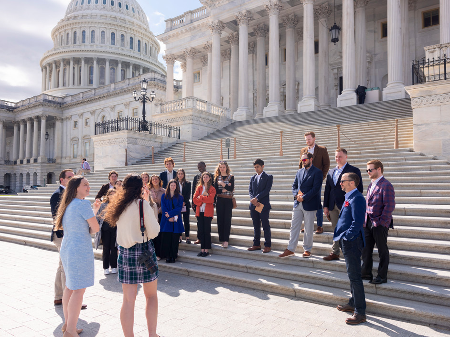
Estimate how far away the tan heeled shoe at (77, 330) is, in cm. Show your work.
Edge pixels: (61, 327), (81, 332)
Physical span across the view: about 26.1 cm
Span in the image = sqrt((81 - 61)^2 + (332 - 327)^2) = 21 px
Focal length: about 330 px
Depth = focal length * physical span / span in the image = 330 * 26.1 / 21 = 410.1 cm
